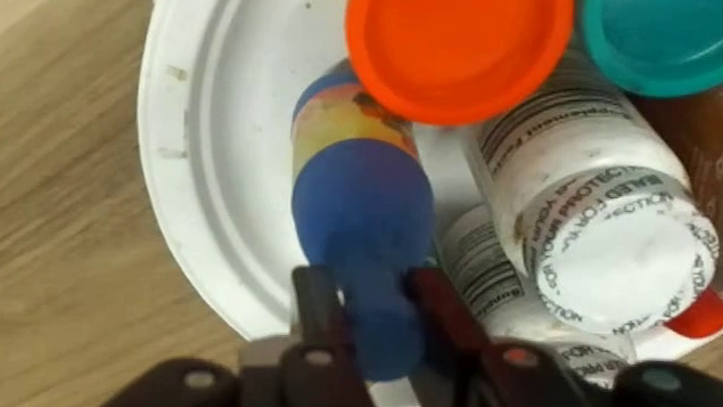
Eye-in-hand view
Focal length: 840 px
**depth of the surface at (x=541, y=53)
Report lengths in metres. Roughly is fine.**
0.20 metres

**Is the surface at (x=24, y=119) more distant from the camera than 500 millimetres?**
No

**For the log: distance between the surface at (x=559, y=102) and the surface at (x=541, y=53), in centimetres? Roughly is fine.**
3 centimetres

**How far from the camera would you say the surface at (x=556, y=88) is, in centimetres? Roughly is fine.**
23 centimetres

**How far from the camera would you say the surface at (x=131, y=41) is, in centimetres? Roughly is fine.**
25 centimetres

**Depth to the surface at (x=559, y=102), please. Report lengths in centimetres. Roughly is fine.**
22 centimetres

